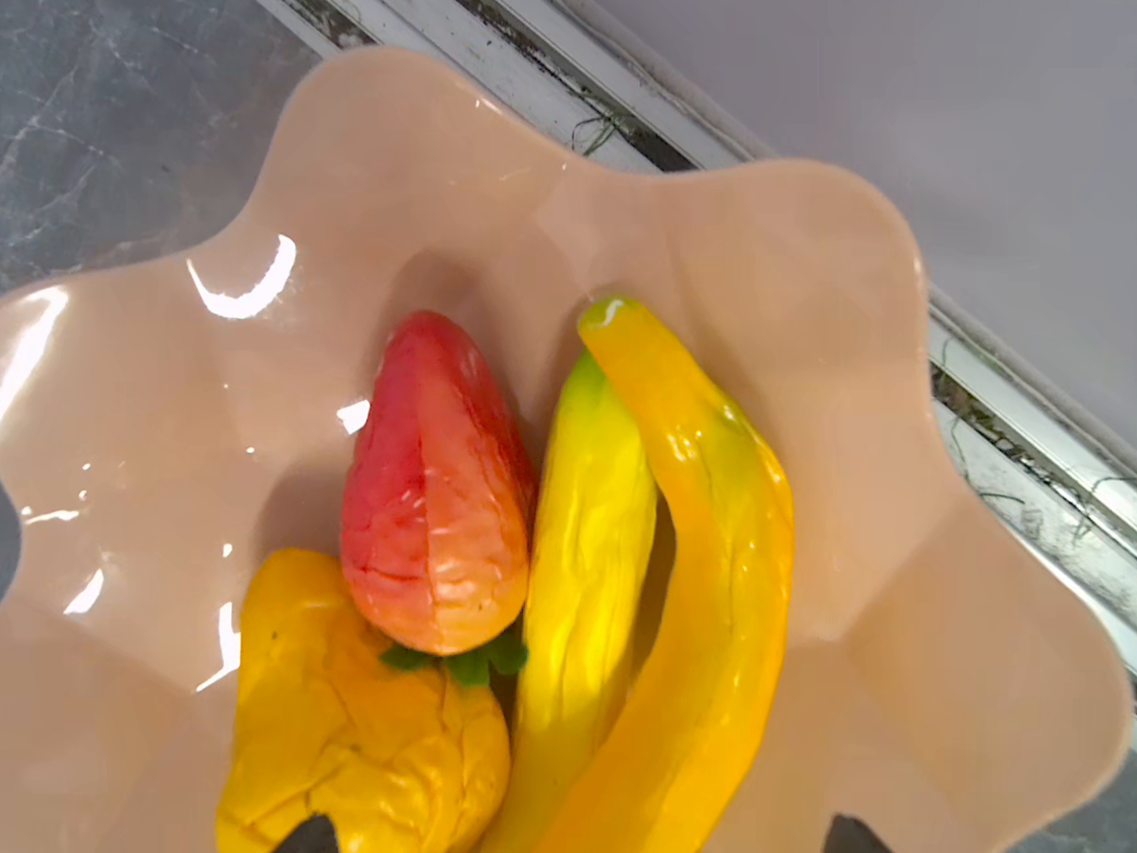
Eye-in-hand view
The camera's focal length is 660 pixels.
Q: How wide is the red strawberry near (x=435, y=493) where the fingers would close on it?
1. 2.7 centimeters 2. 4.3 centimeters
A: 2
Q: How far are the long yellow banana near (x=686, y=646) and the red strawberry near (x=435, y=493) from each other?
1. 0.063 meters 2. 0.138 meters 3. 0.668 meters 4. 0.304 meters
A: 1
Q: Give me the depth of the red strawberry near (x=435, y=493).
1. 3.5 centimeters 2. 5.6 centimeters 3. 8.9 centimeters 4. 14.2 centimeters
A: 4
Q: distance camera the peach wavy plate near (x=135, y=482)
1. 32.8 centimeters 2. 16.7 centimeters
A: 2
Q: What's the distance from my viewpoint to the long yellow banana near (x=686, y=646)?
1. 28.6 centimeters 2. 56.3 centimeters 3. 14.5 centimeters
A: 3
